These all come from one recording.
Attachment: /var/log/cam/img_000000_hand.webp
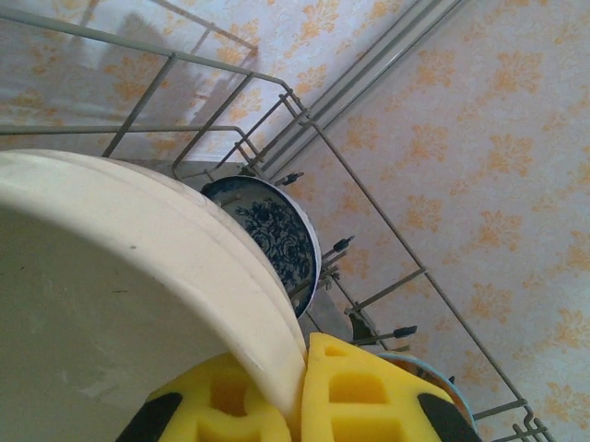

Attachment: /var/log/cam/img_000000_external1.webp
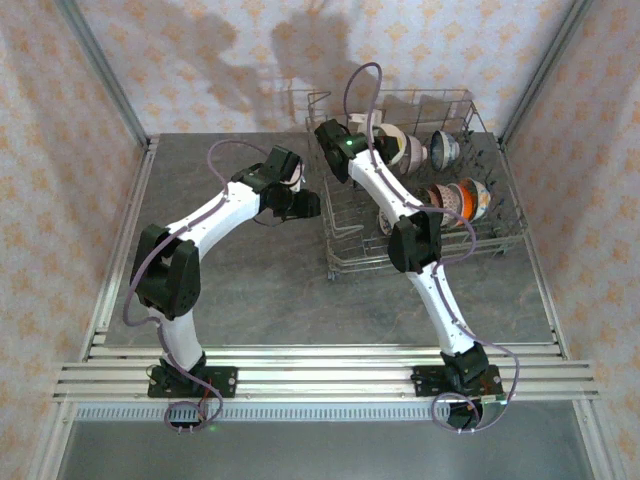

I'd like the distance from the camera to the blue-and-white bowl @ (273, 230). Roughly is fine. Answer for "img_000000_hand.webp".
About 27cm.
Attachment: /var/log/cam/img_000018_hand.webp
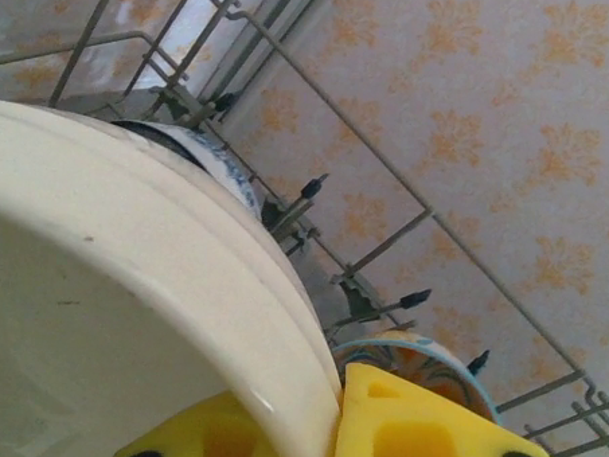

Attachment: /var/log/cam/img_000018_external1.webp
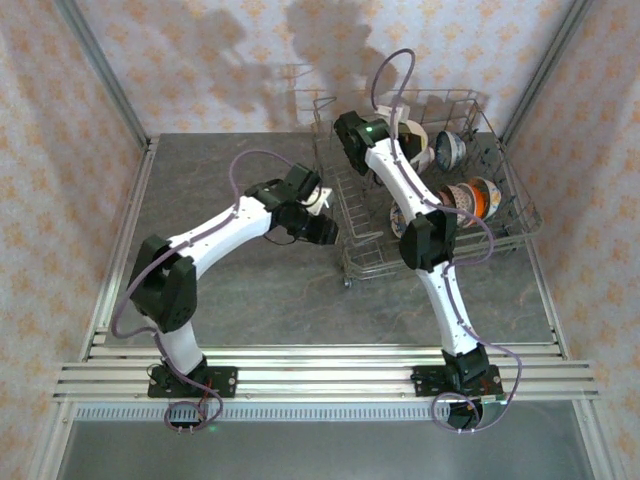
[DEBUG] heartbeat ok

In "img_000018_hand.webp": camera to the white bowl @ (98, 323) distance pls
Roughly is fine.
About 11cm.
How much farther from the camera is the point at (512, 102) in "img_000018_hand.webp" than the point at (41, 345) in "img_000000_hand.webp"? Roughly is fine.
31cm.
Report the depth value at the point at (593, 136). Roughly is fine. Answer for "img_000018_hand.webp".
About 39cm.
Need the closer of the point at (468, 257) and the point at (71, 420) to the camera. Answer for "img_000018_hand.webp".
The point at (71, 420).
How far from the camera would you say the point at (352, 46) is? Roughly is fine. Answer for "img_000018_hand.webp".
About 48cm.
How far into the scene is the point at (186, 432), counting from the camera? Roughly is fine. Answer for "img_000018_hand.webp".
About 7cm.
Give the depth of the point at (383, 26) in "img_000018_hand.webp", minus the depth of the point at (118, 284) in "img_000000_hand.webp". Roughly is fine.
36cm.
